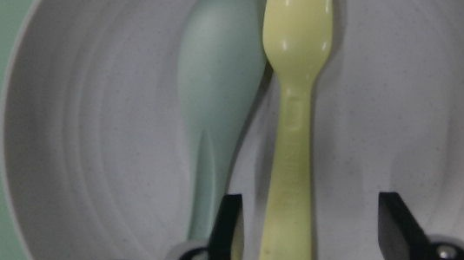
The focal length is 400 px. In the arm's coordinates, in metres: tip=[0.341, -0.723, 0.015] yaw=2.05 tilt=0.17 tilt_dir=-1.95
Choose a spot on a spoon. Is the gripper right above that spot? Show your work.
Spoon: pixel (216, 61)
Going straight down, the gripper lands at: (309, 215)
Error right in the picture: about -0.033 m
Error up in the picture: about 0.062 m
Picture right, in the arm's axes = (cos(yaw), sin(yaw)) = (cos(2.05), sin(2.05)) = (-0.461, 0.887)
Picture up, in the arm's axes = (-sin(yaw), cos(yaw)) = (-0.887, -0.461)
Move = error right * picture right + error up * picture up = -0.033 * (-0.461, 0.887) + 0.062 * (-0.887, -0.461) = (-0.040, -0.058) m
Target = tip + move = (0.341, -0.723) + (-0.040, -0.058) = (0.301, -0.781) m
Length of the move = sqrt((-0.040)^2 + (-0.058)^2) = 0.070 m
Lined up (within 0.02 m)? 0.070 >= 0.02, so no
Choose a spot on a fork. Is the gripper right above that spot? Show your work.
Fork: pixel (295, 61)
Going straight down, the gripper lands at: (309, 215)
Error right in the picture: about -0.004 m
Error up in the picture: about 0.062 m
Picture right, in the arm's axes = (cos(yaw), sin(yaw)) = (cos(2.05), sin(2.05)) = (-0.461, 0.887)
Picture up, in the arm's axes = (-sin(yaw), cos(yaw)) = (-0.887, -0.461)
Move = error right * picture right + error up * picture up = -0.004 * (-0.461, 0.887) + 0.062 * (-0.887, -0.461) = (-0.053, -0.032) m
Target = tip + move = (0.341, -0.723) + (-0.053, -0.032) = (0.288, -0.755) m
Length of the move = sqrt((-0.053)^2 + (-0.032)^2) = 0.062 m
Lined up (within 0.02 m)? 0.062 >= 0.02, so no
